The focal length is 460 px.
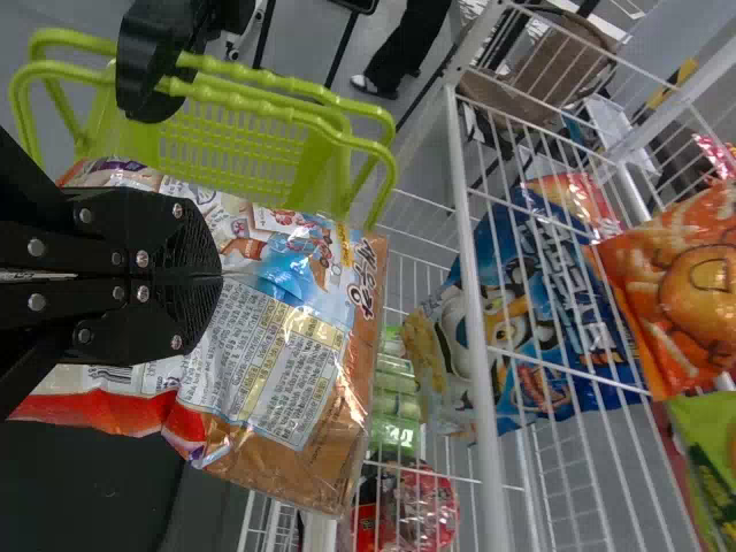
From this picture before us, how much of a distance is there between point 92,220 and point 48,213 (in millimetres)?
11

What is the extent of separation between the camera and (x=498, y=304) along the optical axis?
0.517 m

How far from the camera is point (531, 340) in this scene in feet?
1.549

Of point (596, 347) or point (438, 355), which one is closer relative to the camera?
point (596, 347)

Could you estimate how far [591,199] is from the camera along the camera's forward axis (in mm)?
517

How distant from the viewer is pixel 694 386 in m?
0.339

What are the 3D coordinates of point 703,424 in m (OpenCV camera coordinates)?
(0.225, 0.104, 0.306)

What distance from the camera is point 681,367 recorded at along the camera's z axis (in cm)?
33.7

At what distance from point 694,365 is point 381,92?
2270 millimetres

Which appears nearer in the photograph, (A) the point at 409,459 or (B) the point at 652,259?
(B) the point at 652,259

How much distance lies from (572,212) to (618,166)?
13.2 cm

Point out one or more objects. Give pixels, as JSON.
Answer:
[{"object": "basket", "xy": [230, 150]}]

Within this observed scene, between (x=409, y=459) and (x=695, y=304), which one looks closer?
(x=695, y=304)

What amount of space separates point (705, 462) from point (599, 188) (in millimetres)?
334

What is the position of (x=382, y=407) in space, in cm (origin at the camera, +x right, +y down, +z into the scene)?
(1.6, 24.0, 80.7)

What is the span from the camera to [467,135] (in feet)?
7.962

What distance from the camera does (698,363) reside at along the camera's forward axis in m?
0.333

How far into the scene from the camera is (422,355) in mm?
577
